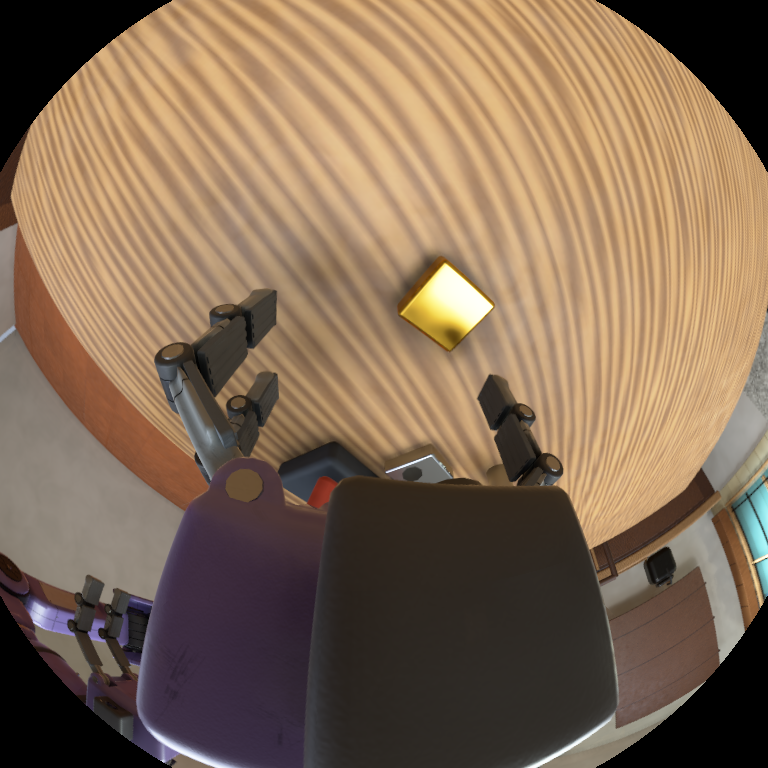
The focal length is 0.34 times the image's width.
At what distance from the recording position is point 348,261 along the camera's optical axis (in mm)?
153

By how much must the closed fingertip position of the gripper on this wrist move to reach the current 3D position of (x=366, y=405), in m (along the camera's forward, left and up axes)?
(0.070, 0.015, -0.028)

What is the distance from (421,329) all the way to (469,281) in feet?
0.139

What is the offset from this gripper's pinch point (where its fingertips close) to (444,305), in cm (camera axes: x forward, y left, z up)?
(-0.3, -3.6, 3.7)

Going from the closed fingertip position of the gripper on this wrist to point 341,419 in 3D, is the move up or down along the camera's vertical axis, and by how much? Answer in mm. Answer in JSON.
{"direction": "down", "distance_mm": 42}

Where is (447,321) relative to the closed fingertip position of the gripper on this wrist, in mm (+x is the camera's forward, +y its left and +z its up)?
(4, -39, 29)

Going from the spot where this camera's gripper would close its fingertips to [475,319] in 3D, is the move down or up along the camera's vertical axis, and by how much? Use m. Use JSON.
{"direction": "up", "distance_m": 0.031}

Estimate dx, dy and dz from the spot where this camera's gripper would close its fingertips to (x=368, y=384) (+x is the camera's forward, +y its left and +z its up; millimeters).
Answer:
(56, 12, -10)

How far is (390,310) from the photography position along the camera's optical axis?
0.173 m

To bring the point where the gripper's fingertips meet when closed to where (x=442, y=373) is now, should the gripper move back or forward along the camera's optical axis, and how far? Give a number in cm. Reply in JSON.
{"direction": "forward", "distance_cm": 4.9}

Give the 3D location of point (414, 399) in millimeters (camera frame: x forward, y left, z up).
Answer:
(219, -25, -13)

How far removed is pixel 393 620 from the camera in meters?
0.014

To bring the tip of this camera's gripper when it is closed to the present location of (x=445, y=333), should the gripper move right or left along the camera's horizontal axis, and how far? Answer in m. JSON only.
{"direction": "right", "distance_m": 0.039}

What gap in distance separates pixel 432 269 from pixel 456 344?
0.051 m

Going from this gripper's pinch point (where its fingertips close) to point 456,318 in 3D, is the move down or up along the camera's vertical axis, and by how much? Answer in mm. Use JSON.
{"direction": "up", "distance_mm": 31}

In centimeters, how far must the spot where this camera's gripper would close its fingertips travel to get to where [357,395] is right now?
7.0

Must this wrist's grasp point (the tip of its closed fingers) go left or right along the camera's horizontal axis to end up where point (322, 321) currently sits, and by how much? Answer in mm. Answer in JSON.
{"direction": "left", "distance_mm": 43}

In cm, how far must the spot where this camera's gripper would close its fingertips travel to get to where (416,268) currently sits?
6.6

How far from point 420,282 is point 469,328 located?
0.140ft

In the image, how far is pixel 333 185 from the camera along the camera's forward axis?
0.123m
